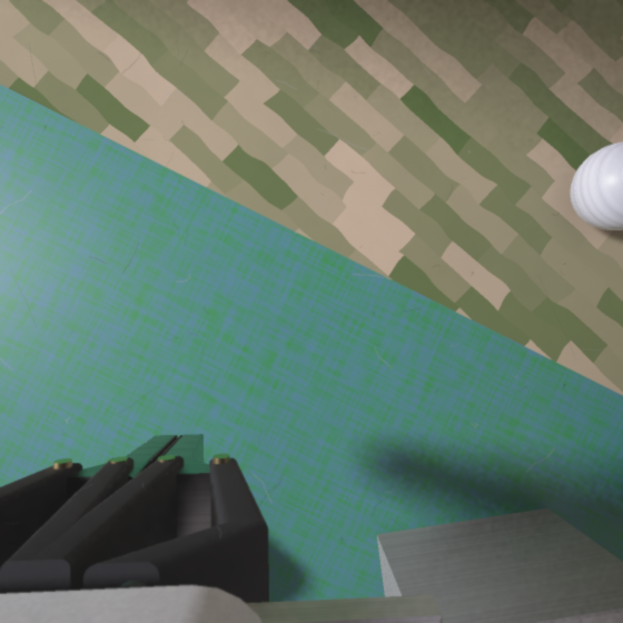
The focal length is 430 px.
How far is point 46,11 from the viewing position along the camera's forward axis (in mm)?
227

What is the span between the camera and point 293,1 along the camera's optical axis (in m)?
0.234

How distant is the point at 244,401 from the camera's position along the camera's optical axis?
0.225m

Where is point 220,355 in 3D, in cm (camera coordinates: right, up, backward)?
(-4.7, -2.3, -22.5)

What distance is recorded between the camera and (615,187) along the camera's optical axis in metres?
0.200

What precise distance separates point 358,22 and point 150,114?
0.123m

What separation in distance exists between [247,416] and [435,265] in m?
0.128

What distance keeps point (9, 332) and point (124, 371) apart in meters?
0.061

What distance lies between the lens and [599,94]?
0.240 m

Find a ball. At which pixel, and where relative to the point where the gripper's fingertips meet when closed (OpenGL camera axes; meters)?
(600, 188), offset (0.185, 0.113, -0.048)

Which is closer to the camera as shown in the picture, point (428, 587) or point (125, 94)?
point (428, 587)

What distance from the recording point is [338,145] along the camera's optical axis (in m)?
0.232

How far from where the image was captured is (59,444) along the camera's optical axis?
0.721 feet

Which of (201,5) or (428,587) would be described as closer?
(428,587)

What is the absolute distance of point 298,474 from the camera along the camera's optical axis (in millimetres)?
225

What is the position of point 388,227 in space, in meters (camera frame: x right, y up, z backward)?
(0.042, 0.045, -0.232)

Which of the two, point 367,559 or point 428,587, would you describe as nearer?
point 428,587

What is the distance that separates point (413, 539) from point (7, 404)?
216 millimetres
